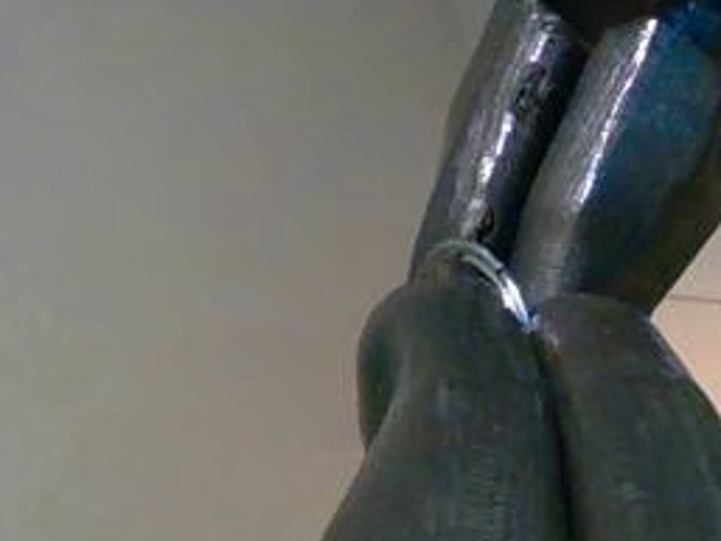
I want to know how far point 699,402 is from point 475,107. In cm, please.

7

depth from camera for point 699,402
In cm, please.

8

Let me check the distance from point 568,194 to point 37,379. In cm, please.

56

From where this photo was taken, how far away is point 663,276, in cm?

13

